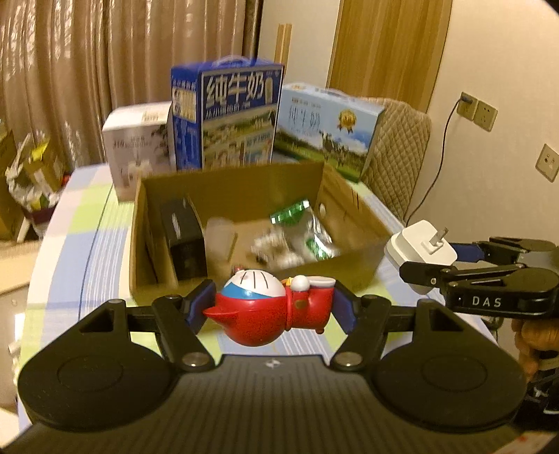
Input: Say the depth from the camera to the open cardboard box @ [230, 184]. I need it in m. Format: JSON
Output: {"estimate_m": 0.434}
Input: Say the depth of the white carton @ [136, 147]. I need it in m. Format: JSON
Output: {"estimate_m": 0.438}
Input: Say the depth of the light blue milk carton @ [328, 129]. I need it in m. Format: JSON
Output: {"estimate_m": 0.628}
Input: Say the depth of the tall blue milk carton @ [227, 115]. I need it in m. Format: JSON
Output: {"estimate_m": 0.452}
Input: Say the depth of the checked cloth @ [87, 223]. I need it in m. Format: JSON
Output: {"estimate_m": 0.448}
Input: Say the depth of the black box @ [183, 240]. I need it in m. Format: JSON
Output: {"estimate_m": 0.290}
